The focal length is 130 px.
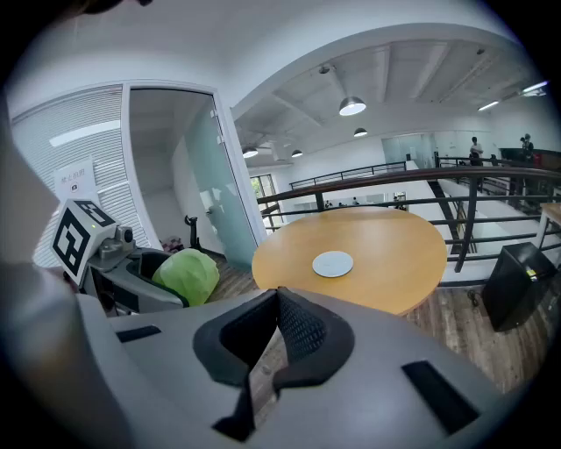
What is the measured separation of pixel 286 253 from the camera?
660 millimetres

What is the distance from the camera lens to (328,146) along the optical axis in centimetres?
554.9

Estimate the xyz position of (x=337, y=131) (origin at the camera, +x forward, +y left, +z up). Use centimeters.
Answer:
(503.4, -261.2, 408.3)

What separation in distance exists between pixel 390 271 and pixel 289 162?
7111mm

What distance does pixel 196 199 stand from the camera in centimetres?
220.7

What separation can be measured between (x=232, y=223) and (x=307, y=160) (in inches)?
238.92

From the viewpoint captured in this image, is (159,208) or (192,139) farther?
(159,208)

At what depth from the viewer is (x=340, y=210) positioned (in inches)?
41.21

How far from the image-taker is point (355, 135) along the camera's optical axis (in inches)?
163.13

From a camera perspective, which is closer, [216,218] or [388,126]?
[216,218]

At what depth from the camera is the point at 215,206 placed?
1.74 meters

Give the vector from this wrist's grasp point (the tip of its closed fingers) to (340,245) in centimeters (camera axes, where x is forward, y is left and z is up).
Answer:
(47.5, -29.4, -6.1)

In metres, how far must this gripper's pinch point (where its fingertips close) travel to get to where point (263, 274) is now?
0.47

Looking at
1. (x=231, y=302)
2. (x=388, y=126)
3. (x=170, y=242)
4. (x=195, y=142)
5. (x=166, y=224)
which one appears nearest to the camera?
(x=231, y=302)

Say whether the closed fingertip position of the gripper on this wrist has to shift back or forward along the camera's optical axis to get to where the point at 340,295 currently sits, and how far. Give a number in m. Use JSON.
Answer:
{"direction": "forward", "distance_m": 0.225}

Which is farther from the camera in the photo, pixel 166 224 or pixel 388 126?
pixel 388 126

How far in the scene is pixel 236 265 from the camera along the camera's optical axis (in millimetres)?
2031

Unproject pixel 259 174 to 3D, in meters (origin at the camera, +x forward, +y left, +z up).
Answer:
(5.808, 0.938, 2.149)

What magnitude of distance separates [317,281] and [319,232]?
1.304 feet

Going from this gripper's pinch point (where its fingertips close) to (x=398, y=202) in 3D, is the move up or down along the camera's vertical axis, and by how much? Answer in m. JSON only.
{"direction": "up", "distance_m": 0.198}

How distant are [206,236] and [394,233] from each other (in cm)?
297.5

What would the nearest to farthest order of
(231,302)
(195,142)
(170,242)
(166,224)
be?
(231,302) < (195,142) < (170,242) < (166,224)

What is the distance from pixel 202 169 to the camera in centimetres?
160.1

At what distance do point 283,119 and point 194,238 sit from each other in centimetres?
488.6

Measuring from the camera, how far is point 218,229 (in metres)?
1.91

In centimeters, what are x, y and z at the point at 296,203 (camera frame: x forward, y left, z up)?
(622.7, -82.2, 85.9)

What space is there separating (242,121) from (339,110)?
313.2 cm
